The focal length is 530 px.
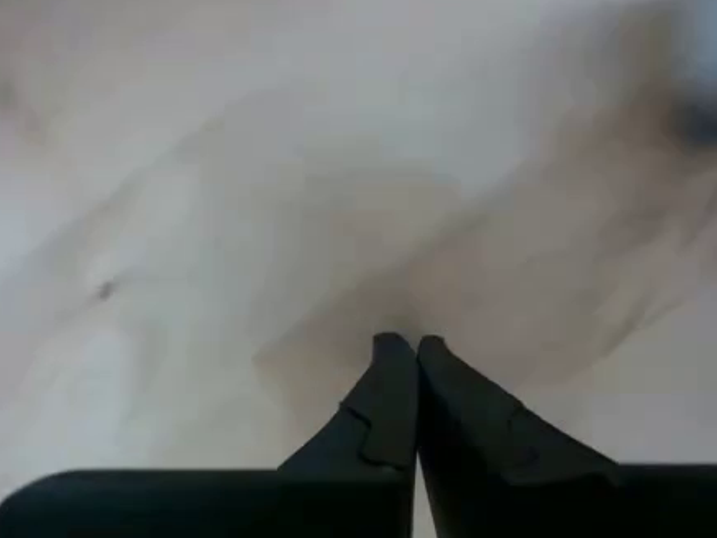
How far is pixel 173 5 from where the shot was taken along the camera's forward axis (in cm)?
10.6

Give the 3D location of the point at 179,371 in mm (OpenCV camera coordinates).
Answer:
(-39, 22, 115)

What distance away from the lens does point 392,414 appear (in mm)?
71

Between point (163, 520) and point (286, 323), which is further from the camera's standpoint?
point (286, 323)

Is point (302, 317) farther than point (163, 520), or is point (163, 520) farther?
point (302, 317)

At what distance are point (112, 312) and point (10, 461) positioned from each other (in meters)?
0.042

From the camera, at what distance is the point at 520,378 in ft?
0.378

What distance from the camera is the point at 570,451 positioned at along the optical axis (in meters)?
0.061

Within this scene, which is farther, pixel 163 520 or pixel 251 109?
pixel 251 109

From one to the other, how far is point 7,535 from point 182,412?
82 millimetres

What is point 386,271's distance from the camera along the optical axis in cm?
11.3

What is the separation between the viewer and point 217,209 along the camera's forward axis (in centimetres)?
11.1

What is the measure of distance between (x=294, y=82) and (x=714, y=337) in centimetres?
10.5

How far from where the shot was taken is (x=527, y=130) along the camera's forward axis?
0.109m

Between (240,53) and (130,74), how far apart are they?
2.3 centimetres

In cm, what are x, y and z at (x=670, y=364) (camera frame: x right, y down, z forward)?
(6.8, 2.1, 11.5)

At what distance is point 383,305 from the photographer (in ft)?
0.372

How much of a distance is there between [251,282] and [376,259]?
0.027 m

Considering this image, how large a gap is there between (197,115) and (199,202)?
0.018 m

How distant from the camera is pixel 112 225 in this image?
0.111 meters

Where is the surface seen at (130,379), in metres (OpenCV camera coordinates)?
(-0.050, 0.024, 0.115)
